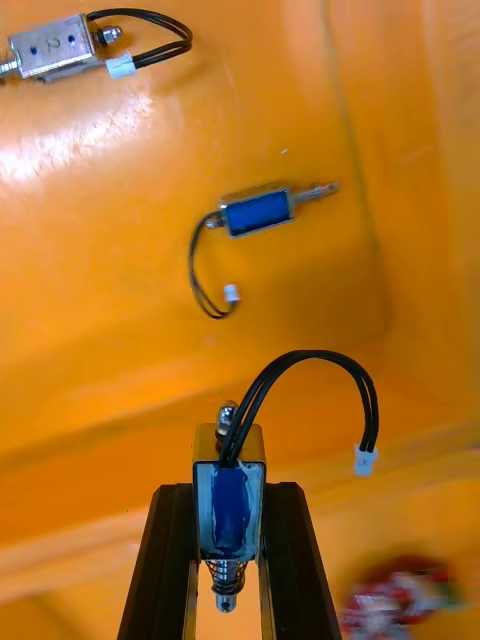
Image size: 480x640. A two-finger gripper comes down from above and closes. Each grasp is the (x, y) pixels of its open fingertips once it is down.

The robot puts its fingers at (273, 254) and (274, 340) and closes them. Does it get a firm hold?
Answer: No

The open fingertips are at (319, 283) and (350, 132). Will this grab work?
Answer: No

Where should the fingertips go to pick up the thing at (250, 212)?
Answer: [[250, 162], [259, 252]]

